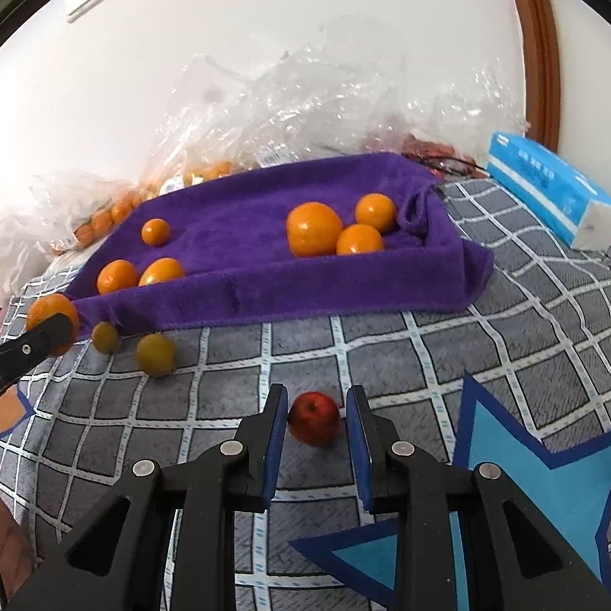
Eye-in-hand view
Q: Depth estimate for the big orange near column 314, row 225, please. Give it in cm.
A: 18.4
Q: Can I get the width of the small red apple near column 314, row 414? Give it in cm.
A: 2.0
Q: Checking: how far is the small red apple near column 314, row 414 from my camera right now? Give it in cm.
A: 10.3
